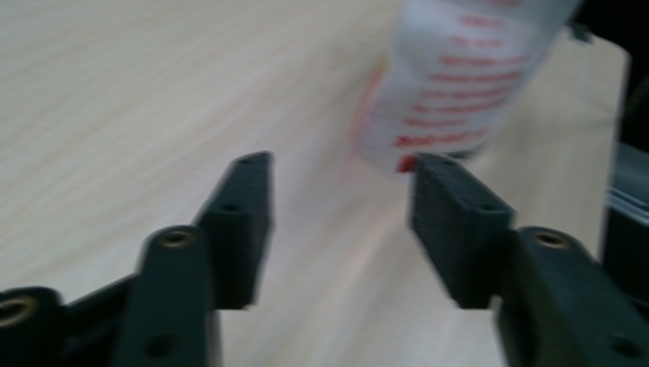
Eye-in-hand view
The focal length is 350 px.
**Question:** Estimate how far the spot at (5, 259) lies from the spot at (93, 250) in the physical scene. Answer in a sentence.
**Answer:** Between the spot at (93, 250) and the spot at (5, 259), the distance is 4.1 cm.

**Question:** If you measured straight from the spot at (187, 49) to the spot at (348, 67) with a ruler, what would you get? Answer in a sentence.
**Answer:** The vector from the spot at (187, 49) to the spot at (348, 67) has a length of 14.6 cm.

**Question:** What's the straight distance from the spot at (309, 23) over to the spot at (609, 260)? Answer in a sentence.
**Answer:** The distance of the spot at (309, 23) from the spot at (609, 260) is about 37.0 cm.

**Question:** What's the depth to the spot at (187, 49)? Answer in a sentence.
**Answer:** The spot at (187, 49) is at a depth of 31.1 cm.

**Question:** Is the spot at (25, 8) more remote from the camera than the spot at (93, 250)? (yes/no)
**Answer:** Yes

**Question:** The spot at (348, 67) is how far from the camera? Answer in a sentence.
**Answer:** In this image, the depth of the spot at (348, 67) is roughly 32.8 cm.

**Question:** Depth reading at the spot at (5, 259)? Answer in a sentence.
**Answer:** The camera is separated from the spot at (5, 259) by 17.8 cm.

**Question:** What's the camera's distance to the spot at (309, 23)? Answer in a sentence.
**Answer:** The spot at (309, 23) lies at roughly 36.9 cm from the camera.

